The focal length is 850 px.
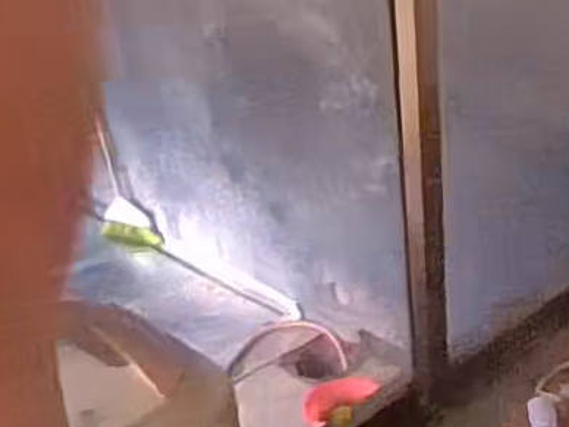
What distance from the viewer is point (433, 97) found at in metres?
1.162

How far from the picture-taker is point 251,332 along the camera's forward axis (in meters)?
2.932

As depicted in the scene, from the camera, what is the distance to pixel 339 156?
283.4 centimetres

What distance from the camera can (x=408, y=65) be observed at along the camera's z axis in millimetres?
1129

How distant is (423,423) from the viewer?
124.9 centimetres

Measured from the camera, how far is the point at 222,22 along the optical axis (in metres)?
2.749

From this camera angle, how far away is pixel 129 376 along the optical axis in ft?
4.326

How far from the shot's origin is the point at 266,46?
275.9 centimetres

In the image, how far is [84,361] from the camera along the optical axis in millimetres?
1376
